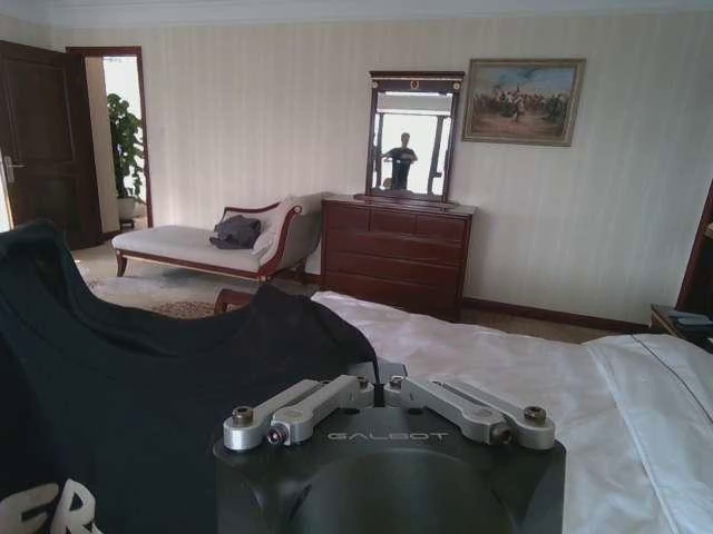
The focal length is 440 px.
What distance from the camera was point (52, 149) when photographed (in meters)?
4.453

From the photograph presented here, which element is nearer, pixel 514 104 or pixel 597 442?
pixel 597 442

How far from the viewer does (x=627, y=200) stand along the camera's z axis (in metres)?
3.212

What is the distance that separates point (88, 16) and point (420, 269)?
4.159m

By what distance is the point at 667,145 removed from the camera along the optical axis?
3051 mm

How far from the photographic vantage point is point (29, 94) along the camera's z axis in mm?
4185

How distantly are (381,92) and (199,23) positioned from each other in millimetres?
1860

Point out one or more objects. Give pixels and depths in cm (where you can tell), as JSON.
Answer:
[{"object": "chaise", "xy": [191, 244], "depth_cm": 380.2}, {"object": "bed", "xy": [501, 356], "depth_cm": 157.1}, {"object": "dresser", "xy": [396, 250], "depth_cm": 336.6}, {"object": "black handbag", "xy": [236, 233], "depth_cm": 371.2}, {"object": "garment", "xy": [146, 389]}]

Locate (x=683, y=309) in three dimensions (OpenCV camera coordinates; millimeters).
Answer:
(2416, 290, 3136)

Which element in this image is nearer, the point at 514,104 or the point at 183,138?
the point at 514,104

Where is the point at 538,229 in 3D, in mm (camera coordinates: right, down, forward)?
(1494, -321, 3461)

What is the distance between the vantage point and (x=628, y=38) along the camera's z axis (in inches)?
116.94

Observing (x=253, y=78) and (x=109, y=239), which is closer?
(x=253, y=78)

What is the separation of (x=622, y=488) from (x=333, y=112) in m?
3.427

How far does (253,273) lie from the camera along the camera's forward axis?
11.495 feet

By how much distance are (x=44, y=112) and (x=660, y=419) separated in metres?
5.396

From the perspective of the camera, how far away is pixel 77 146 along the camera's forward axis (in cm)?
468.0

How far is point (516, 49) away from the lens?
3200 millimetres
